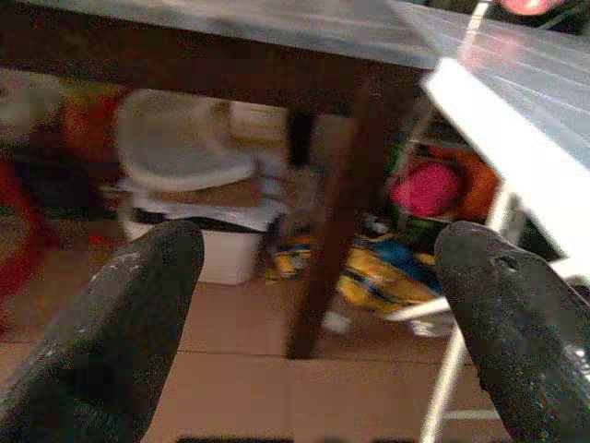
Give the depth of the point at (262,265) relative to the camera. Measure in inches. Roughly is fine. It's about 39 in away.
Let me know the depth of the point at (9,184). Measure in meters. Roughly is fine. I'd say 0.84 m.
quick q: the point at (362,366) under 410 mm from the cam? no
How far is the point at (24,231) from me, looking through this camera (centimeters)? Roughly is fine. Estimated at 89 cm.
